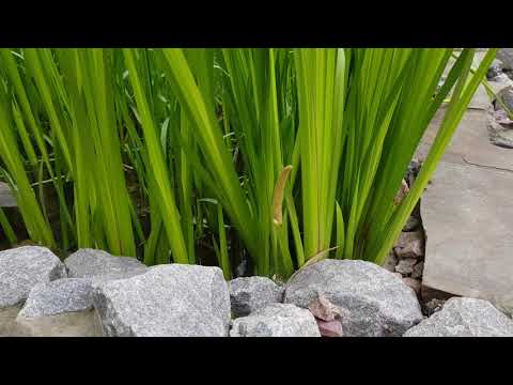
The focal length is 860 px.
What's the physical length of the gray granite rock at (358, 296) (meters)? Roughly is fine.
0.19 m.

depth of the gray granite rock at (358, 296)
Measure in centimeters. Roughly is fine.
121 cm.

